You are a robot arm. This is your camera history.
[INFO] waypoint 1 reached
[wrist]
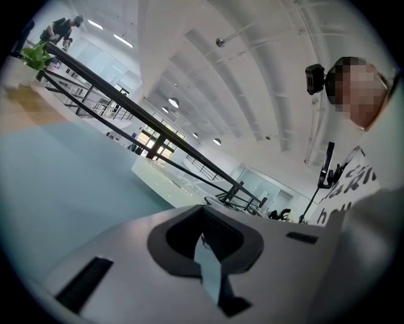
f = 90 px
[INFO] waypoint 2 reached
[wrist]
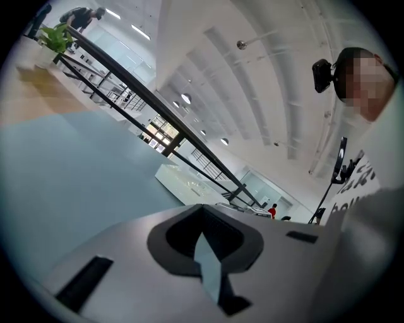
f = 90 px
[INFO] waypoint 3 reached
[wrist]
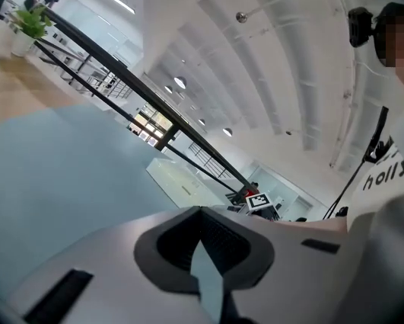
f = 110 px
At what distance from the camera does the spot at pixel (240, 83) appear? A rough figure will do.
3.4 metres

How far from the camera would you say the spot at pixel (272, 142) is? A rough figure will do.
4.5 metres

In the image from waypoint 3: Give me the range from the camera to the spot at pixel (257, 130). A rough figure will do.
5.2 metres

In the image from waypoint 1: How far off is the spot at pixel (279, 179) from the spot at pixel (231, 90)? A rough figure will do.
4.0 metres

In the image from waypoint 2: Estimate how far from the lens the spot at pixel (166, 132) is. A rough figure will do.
6.6 metres

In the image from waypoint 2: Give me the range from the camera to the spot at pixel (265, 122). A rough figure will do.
3.3 metres

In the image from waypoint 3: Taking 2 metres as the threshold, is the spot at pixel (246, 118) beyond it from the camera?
Yes

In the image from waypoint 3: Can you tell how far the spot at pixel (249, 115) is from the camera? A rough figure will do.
4.8 metres

